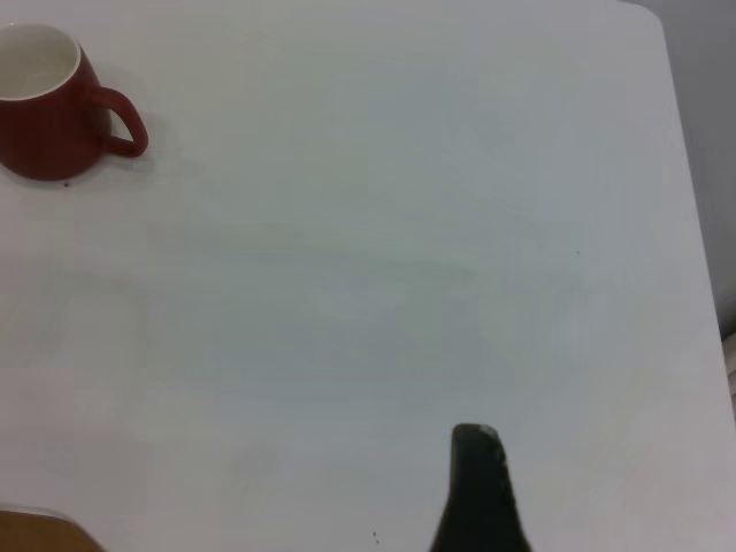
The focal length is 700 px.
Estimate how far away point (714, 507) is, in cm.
47.5
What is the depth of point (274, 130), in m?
0.60
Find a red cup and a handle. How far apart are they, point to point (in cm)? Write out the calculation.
Red cup: at (54, 104), depth ≈ 47.7 cm
Handle: at (100, 97), depth ≈ 50.0 cm
Gap in the image plane ≈ 2.5 cm
Depth gap = 50.0 - 47.7 = 2.3 cm
Straight-line distance = √(gap in the image plane² + depth gap²) = √(2.5² + 2.3²) = 3.4 cm
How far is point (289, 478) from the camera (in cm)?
46.0
